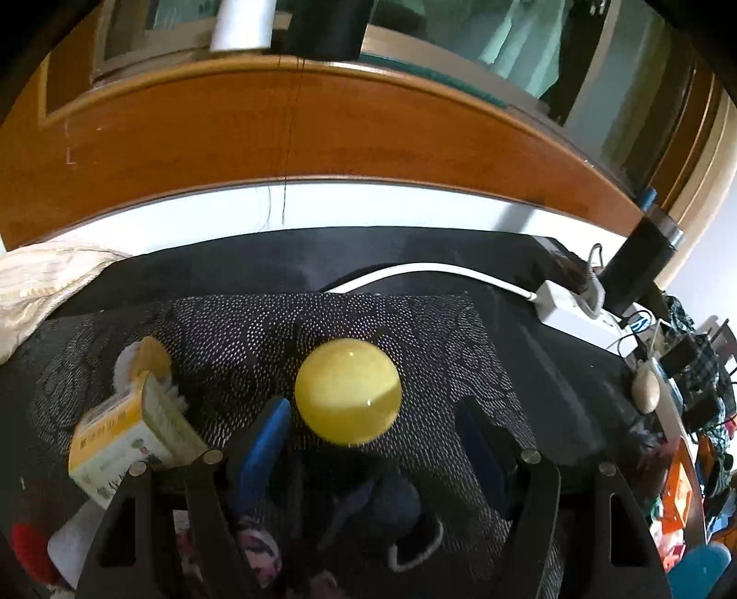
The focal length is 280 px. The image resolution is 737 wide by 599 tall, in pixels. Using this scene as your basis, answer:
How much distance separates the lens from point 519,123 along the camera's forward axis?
23.5 cm

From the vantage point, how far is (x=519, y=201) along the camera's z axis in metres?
0.345

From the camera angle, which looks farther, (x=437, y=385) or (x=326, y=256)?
(x=326, y=256)

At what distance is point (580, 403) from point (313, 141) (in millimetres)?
333

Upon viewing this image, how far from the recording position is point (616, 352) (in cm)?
26.9

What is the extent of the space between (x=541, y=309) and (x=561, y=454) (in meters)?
0.157

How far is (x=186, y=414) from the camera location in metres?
0.131

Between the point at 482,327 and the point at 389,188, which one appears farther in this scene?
the point at 389,188

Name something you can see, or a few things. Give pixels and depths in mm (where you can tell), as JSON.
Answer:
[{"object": "yellow ball", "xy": [348, 391], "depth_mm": 120}, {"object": "yellow-and-white box", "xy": [125, 438]}, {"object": "dotted black cloth", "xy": [368, 323], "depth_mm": 205}]

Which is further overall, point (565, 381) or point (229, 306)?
point (565, 381)

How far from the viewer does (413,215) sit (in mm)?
305

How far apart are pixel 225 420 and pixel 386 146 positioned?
250mm

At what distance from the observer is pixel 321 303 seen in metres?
0.205

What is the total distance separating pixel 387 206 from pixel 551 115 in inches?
17.01

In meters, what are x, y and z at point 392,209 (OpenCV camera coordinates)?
(0.021, -0.123, 0.288)

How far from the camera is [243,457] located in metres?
0.072

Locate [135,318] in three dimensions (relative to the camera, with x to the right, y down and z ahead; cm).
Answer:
(-17.4, -0.5, 15.5)

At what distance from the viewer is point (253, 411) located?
14.6cm
